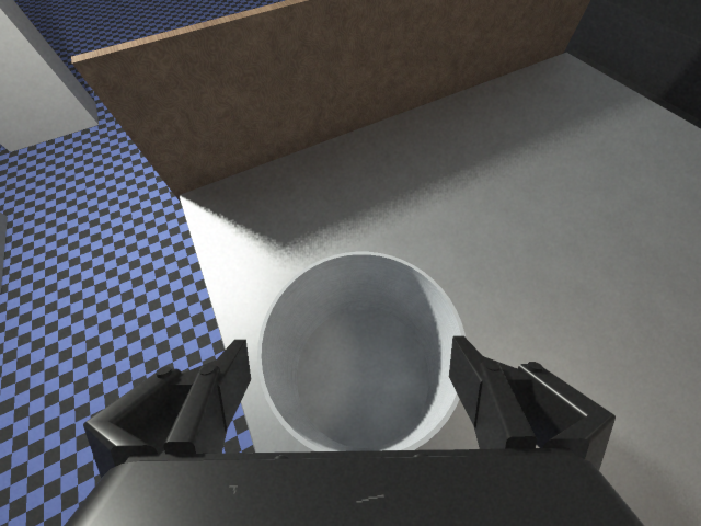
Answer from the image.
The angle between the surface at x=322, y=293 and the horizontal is 89°.
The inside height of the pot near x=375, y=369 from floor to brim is 17 cm.
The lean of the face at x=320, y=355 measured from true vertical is 90°.
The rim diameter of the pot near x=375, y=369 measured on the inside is 20 cm.
